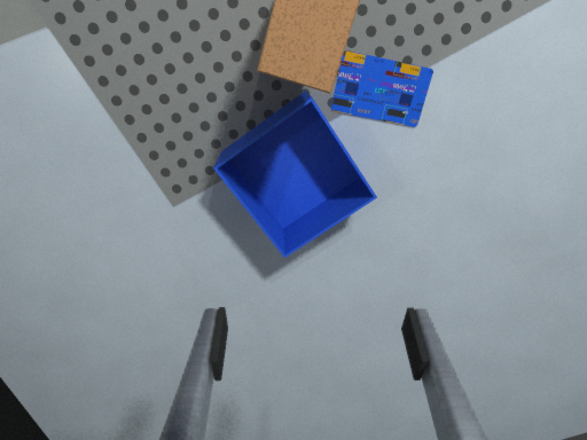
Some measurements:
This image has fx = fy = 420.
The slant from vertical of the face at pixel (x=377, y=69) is 90°.
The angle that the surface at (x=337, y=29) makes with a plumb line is 90°.
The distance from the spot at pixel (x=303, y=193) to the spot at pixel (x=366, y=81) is 4.7 in.
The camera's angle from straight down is 22°.
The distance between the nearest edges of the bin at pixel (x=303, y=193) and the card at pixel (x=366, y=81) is 0.4 in.
